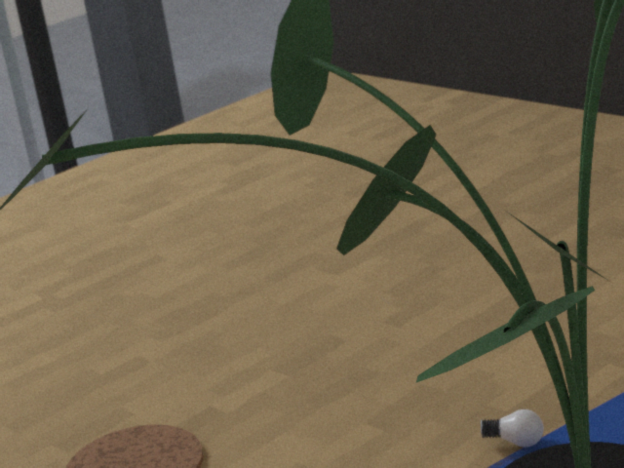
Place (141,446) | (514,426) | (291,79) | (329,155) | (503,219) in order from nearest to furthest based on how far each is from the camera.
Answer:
(329,155) < (291,79) < (514,426) < (141,446) < (503,219)

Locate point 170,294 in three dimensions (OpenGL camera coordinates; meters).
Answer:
(-0.114, -0.049, -1.085)

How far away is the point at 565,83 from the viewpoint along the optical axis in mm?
1355

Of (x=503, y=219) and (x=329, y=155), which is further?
(x=503, y=219)

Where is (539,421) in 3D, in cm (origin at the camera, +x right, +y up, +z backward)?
(13.5, -11.2, -80.3)

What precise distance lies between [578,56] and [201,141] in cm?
90.1

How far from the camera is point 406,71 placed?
151.7 cm

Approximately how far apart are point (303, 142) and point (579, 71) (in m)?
0.880

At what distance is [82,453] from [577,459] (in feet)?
1.245

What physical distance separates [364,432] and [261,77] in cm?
364.8

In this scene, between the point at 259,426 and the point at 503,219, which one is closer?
the point at 259,426

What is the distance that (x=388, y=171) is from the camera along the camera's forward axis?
524 millimetres

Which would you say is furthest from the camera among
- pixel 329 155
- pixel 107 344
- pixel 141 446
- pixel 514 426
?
pixel 107 344

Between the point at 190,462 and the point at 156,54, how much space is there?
121.28 inches

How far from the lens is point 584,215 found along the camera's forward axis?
56.1 centimetres

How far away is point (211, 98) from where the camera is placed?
429.7cm

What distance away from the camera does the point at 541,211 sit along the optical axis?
1.134 metres

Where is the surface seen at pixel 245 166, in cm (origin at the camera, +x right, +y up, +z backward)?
(-6.6, 6.7, -134.1)

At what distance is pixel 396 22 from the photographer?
4.920 ft

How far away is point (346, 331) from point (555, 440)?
215 mm

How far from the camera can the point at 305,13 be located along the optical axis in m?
0.718

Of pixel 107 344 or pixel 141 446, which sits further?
pixel 107 344

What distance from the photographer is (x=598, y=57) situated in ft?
1.779
